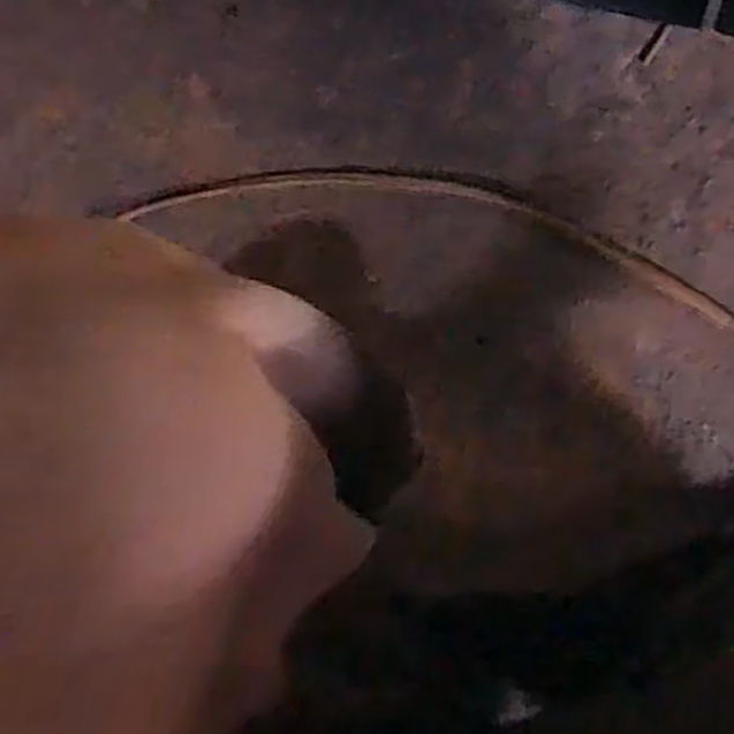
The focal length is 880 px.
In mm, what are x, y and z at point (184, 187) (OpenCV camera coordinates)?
(-128, -132, 639)

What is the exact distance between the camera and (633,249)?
1.854ft

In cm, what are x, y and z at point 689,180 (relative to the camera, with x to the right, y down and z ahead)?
(21.4, -12.2, 54.9)

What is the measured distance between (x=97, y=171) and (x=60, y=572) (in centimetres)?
47.5

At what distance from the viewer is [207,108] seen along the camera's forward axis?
2.052 feet

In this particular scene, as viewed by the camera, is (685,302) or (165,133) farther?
(165,133)

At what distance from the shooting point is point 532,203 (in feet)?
1.889

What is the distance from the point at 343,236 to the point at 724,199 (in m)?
0.258

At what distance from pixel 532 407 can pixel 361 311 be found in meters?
0.133

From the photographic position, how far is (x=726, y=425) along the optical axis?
0.571m

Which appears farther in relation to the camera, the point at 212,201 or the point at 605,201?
the point at 212,201

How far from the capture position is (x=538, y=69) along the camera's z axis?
55.8 cm

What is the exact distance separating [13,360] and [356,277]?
0.401m

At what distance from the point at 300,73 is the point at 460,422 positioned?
0.873ft

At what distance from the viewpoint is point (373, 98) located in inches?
23.21

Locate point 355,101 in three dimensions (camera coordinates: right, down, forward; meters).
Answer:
(-0.008, -0.185, 0.594)

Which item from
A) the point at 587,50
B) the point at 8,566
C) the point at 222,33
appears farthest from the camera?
the point at 222,33

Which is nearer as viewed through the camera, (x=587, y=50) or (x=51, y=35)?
(x=587, y=50)

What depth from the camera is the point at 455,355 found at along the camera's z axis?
605 mm

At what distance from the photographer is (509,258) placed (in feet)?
1.926

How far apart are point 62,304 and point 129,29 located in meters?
0.476

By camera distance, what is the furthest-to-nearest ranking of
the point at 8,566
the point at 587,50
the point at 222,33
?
the point at 222,33
the point at 587,50
the point at 8,566

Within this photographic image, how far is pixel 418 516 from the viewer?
63.6cm
